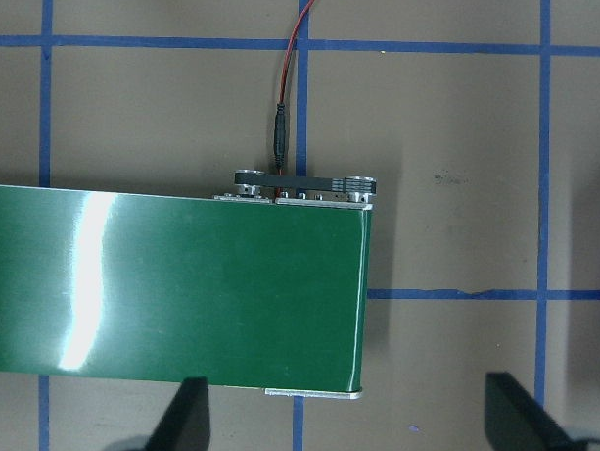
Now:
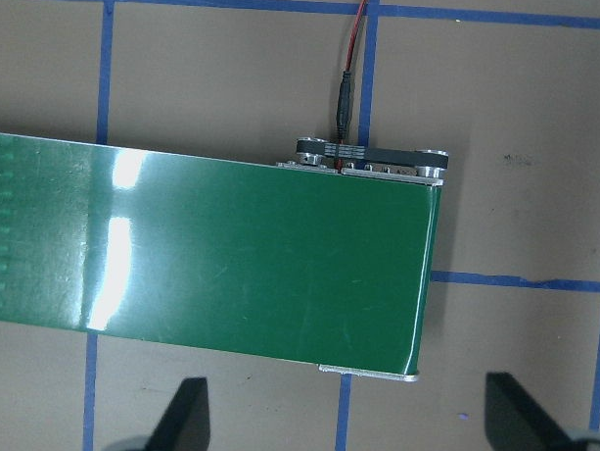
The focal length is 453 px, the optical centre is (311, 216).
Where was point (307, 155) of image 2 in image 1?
[245, 186]
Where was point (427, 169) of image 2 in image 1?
[356, 194]
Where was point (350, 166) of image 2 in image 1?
[284, 195]
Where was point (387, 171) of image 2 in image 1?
[319, 198]
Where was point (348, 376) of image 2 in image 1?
[299, 398]
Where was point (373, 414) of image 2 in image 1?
[327, 432]
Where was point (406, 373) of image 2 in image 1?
[350, 390]
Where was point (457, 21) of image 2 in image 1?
[382, 52]
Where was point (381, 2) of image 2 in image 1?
[310, 37]
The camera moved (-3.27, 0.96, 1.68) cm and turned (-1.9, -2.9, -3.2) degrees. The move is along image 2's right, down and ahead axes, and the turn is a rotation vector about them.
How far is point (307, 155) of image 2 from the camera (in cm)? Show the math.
In image 1: (245, 186)
Lens distortion: small
Without the rotation = (245, 186) rotated by (1.9, 2.9, 3.2) degrees = (270, 168)
Shift in x = 270 - 307 = -37 px
Pixels from centre = 270 - 311 = -41 px
Depth = (focal length * move right - pixels from centre * move ahead) / shift = (453 * (-3.27) - (-41) * 1.68) / (-37) = (-1481.31 - (-68.88)) / (-37) = -1412.43 / (-37) = 38.2 cm
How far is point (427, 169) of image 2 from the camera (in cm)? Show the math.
In image 1: (356, 194)
Lens distortion: small
Without the rotation = (356, 194) rotated by (1.9, 2.9, 3.2) degrees = (381, 182)
Shift in x = 381 - 427 = -46 px
Pixels from centre = 381 - 311 = 70 px
Depth = (focal length * move right - pixels from centre * move ahead) / shift = (453 * (-3.27) - 70 * 1.68) / (-46) = (-1481.31 - 117.6) / (-46) = -1598.91 / (-46) = 34.8 cm
